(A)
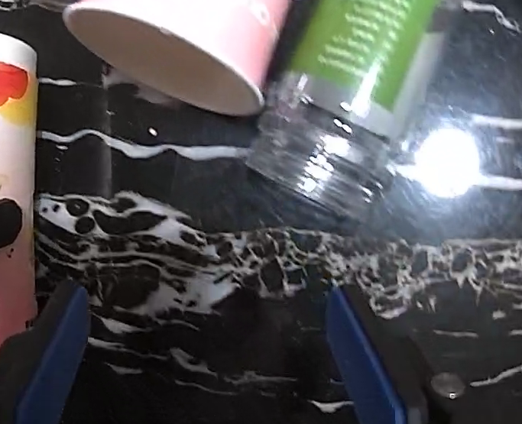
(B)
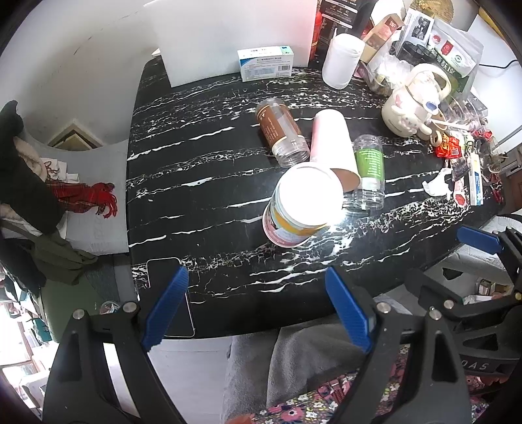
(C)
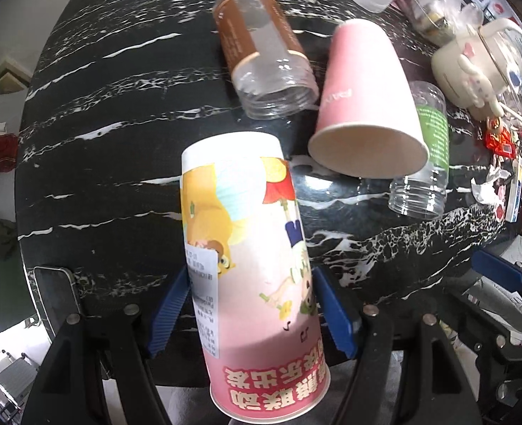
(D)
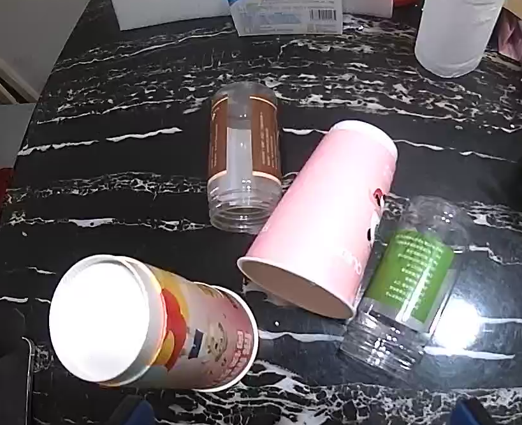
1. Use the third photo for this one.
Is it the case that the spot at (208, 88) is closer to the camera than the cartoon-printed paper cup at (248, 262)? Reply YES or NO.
NO
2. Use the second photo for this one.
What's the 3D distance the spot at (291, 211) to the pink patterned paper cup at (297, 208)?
roughly 0.5 centimeters
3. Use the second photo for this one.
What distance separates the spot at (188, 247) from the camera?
Estimated at 32.7 centimeters.
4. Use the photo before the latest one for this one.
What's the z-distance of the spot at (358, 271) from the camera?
Roughly 18.8 centimeters.
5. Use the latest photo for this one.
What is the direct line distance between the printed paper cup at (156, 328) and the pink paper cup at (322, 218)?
Estimated: 13.0 centimeters.
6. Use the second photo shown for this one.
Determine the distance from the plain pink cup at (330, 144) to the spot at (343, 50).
That's roughly 23.1 centimeters.
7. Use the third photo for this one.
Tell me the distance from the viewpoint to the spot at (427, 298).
Around 20.6 centimeters.
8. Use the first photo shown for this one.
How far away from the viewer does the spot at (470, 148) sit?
The camera is 21.3 centimeters from the spot at (470, 148).
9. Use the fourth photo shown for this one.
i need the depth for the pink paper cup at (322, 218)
It's roughly 25.0 centimeters from the lens.
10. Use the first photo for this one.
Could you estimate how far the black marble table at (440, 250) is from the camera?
It's roughly 21.4 centimeters from the lens.
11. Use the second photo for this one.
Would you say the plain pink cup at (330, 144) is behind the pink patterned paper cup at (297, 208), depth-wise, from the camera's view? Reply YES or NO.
YES
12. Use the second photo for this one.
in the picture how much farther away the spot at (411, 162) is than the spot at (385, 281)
That's about 4.9 centimeters.
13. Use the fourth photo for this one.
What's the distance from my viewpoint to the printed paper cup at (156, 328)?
About 16.4 centimeters.
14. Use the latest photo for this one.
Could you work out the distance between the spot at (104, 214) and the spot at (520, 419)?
Close to 43.2 centimeters.
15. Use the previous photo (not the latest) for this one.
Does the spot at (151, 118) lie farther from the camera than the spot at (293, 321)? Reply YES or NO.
YES
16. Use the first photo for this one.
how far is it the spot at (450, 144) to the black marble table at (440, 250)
Around 5.0 centimeters, point to point.
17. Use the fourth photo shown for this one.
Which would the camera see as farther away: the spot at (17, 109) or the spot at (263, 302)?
The spot at (17, 109) is farther.
